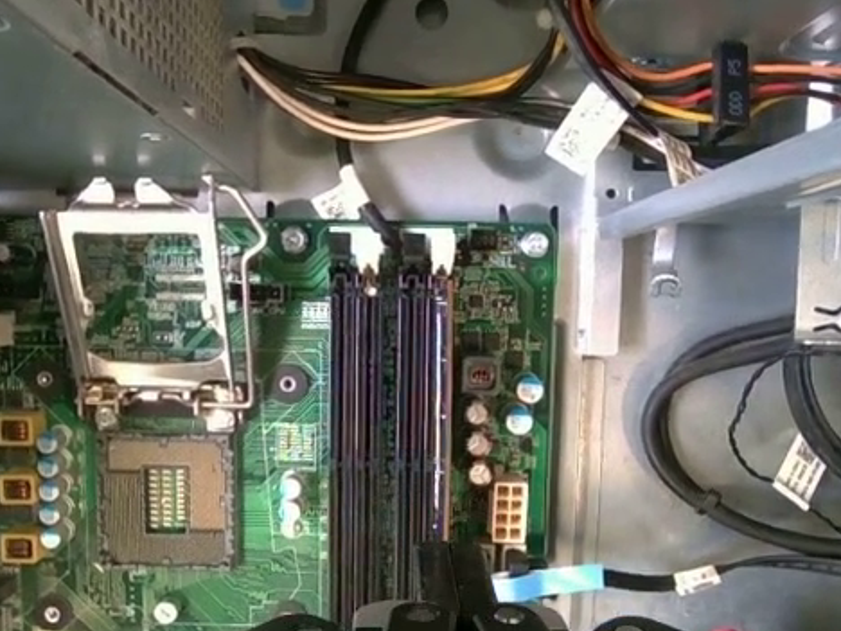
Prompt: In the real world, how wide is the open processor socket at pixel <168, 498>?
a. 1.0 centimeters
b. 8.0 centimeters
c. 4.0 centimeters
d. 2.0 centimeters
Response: c.

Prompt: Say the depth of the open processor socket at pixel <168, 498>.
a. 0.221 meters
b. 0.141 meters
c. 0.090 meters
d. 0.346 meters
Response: a.

